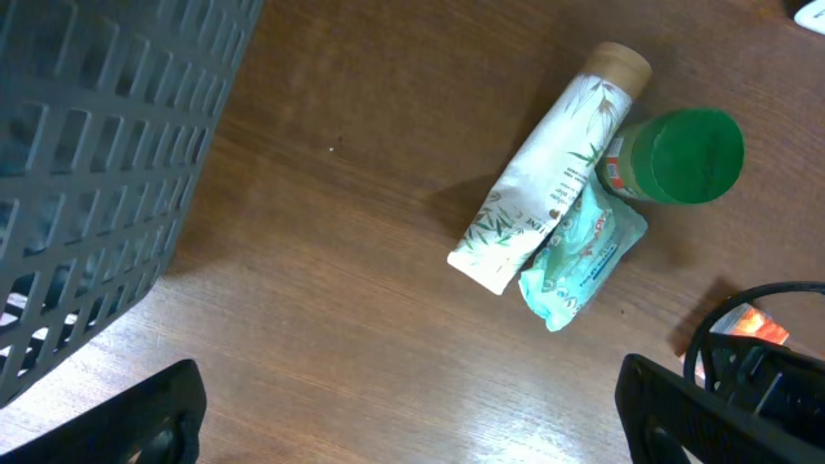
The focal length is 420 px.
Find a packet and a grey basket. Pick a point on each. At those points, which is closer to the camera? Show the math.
Packet: at (600, 230), depth ≈ 32.4 cm
Grey basket: at (119, 66), depth ≈ 17.6 cm
Depths: 17.6 < 32.4
Closer: grey basket
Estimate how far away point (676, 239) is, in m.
0.37
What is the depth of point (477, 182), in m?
0.36
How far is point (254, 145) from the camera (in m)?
0.35
